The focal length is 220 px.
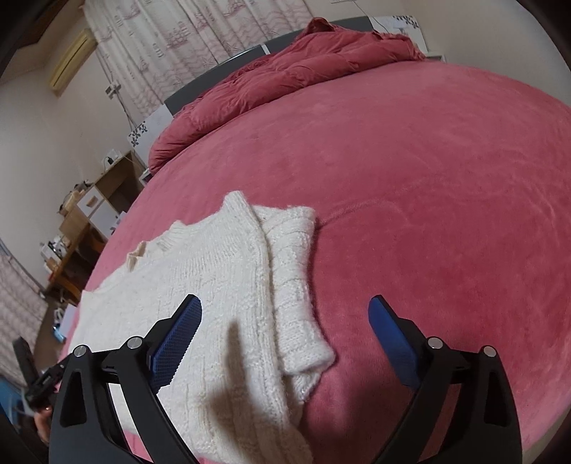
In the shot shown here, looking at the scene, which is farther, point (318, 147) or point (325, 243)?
point (318, 147)

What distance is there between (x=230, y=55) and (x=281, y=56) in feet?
1.657

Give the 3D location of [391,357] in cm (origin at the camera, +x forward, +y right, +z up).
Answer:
(8.0, 4.7, -5.4)

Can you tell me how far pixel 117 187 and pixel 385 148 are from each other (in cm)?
234.4

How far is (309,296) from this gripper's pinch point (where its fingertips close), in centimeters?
2.6

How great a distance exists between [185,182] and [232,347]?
0.482 metres

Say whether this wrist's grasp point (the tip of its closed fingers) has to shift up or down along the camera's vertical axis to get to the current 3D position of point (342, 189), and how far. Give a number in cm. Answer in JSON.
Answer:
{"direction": "up", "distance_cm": 8.9}

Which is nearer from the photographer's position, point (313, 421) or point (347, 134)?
point (313, 421)

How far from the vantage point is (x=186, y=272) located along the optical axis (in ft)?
0.691

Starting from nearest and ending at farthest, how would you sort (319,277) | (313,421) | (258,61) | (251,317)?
1. (313,421)
2. (251,317)
3. (319,277)
4. (258,61)

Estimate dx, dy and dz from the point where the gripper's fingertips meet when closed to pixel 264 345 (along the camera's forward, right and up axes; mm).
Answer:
(-5, -15, -30)

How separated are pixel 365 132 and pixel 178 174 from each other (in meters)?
0.562

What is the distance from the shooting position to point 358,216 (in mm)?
192

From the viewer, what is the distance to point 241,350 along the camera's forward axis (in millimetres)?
126

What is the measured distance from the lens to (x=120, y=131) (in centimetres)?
153.3

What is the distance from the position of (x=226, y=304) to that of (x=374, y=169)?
207mm

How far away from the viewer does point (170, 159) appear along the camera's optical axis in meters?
1.028

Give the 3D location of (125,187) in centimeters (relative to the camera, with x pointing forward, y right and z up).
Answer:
(187.6, -175.5, 54.9)

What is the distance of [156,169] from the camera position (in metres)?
1.062

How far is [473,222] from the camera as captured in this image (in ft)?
0.435

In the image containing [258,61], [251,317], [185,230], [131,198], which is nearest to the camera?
[251,317]

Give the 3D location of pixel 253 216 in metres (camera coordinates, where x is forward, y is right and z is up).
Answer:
(0.213, -0.032, 0.021)

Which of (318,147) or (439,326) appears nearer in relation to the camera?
(439,326)

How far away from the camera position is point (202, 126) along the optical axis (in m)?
0.919

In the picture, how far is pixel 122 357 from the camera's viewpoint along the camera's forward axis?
5.5 cm

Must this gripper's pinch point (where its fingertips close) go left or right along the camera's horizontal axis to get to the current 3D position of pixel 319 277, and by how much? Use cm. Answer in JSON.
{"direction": "right", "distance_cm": 2.4}

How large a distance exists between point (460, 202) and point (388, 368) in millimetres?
153
